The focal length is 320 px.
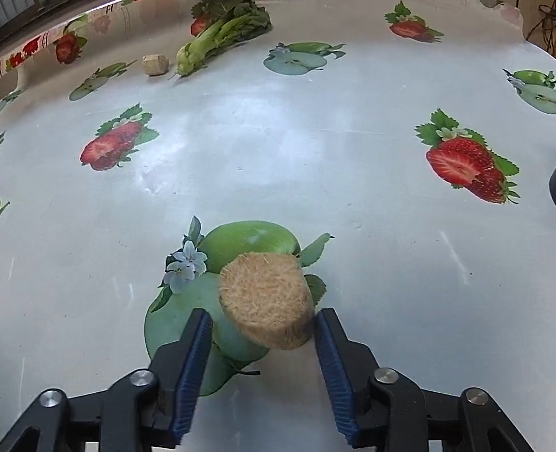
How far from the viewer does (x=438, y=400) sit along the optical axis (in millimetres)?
69

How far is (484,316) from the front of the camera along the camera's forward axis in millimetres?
119

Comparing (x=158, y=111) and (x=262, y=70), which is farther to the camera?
(x=262, y=70)

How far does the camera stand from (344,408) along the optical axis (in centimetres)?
7.3

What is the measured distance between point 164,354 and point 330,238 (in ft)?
0.32

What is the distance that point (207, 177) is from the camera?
0.19 m

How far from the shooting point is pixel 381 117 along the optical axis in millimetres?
211

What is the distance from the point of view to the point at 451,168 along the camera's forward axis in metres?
0.18

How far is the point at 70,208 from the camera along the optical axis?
18.8cm

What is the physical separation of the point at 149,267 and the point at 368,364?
117 mm

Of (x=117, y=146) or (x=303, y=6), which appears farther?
(x=303, y=6)

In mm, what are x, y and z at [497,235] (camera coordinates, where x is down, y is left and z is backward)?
(4, -121, -144)

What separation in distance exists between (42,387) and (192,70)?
0.31 metres

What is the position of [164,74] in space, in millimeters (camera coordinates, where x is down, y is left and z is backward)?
(-167, 121, -302)

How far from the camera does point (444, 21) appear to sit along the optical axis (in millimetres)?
323

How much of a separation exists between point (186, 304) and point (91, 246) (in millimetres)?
77

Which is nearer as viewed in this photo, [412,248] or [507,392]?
[507,392]

